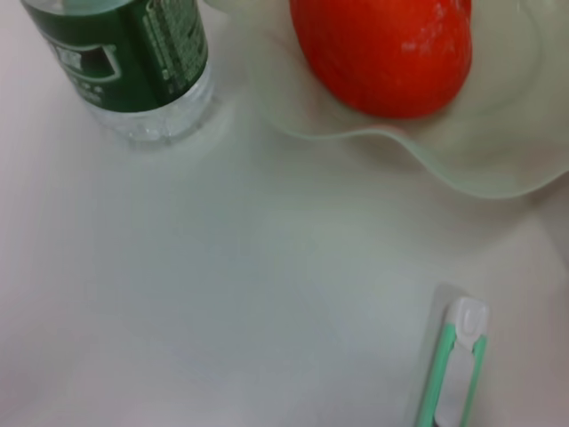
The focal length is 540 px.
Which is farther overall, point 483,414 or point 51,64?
point 51,64

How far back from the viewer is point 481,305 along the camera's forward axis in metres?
0.21

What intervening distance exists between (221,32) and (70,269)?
0.444 feet

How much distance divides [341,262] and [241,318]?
0.152ft

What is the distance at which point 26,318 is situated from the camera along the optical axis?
0.21 m

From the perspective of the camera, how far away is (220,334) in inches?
8.23

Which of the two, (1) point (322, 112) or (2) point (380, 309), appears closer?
(2) point (380, 309)

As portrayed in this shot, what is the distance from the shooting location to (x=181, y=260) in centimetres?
22.2

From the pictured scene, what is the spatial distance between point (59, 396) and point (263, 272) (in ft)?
0.29

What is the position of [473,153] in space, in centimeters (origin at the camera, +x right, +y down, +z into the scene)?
(8.0, -2.7, 23.6)

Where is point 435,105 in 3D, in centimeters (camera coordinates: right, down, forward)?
(5.9, -4.4, 21.9)

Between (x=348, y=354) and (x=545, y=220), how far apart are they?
9.9cm

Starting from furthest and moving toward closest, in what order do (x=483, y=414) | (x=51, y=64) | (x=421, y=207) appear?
(x=51, y=64)
(x=421, y=207)
(x=483, y=414)

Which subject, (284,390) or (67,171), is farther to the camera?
(67,171)

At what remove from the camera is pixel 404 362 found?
0.20 metres

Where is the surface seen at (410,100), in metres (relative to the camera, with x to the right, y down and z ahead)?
(0.047, -0.045, 0.213)

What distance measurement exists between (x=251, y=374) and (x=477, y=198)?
11.8 cm

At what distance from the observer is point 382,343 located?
0.675 feet

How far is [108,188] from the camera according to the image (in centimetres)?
23.7

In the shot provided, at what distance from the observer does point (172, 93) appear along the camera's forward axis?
218 millimetres

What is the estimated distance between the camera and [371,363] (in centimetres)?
20.3

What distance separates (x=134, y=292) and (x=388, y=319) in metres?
0.10

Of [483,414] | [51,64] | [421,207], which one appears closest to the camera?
[483,414]
